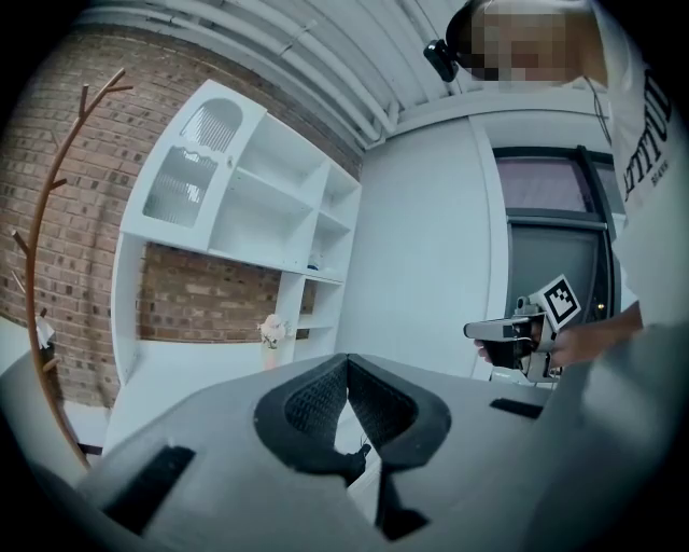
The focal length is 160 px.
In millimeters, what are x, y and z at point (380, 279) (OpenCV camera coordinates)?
(264, 38, 1166)

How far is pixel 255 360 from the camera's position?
739 mm

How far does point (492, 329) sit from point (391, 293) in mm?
921

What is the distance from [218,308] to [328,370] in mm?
904

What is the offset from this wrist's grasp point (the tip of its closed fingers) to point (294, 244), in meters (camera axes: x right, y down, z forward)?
(-0.263, -0.209, 0.697)

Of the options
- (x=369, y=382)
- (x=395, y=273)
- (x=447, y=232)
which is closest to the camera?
(x=369, y=382)

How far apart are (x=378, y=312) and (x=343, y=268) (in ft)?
1.410

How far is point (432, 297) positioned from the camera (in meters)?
0.910

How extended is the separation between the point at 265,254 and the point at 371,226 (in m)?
0.860

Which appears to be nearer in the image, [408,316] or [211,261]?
[211,261]

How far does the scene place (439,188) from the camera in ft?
3.192

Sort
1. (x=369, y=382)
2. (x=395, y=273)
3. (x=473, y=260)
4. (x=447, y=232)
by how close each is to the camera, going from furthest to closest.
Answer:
1. (x=395, y=273)
2. (x=447, y=232)
3. (x=473, y=260)
4. (x=369, y=382)

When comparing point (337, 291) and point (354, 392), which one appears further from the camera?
point (337, 291)

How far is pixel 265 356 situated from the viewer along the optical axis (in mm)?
687

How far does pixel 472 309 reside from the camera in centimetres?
75.1

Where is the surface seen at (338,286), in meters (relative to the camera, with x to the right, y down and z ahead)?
(-0.033, 0.069, 0.952)

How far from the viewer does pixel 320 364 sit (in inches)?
3.53

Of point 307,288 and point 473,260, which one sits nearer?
point 473,260

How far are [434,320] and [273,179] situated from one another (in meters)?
1.228

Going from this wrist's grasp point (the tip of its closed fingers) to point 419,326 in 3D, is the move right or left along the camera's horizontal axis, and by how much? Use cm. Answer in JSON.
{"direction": "right", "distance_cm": 45.4}

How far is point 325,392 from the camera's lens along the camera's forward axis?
7.4cm

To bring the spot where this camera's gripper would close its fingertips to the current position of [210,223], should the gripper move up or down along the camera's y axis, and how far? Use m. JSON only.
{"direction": "up", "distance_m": 0.216}

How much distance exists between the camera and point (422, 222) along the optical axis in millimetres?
1028

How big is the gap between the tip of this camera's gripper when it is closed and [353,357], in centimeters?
1.0

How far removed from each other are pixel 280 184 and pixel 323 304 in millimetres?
758

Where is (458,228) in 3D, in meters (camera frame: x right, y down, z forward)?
(0.702, -0.287, 0.867)

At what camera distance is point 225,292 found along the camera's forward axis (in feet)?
2.410
